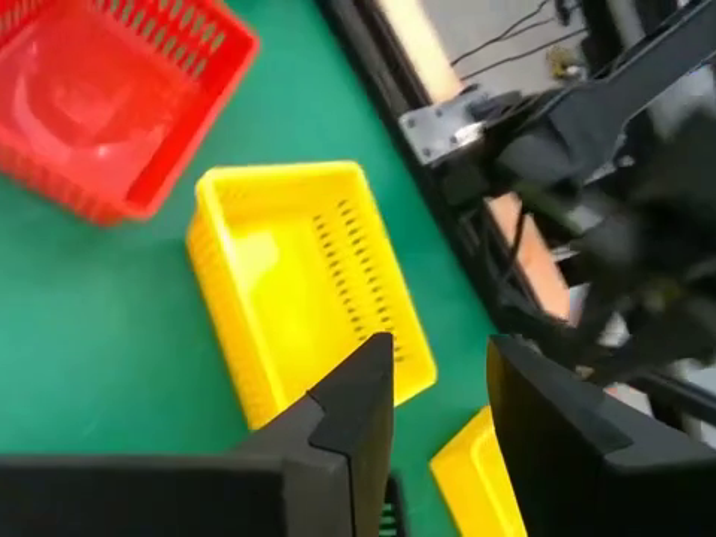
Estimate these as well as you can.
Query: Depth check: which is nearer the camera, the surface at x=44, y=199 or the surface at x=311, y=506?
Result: The surface at x=311, y=506.
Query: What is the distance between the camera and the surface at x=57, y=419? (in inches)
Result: 9.4 inches.
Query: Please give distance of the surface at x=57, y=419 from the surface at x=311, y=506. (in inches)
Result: 9.6 inches.
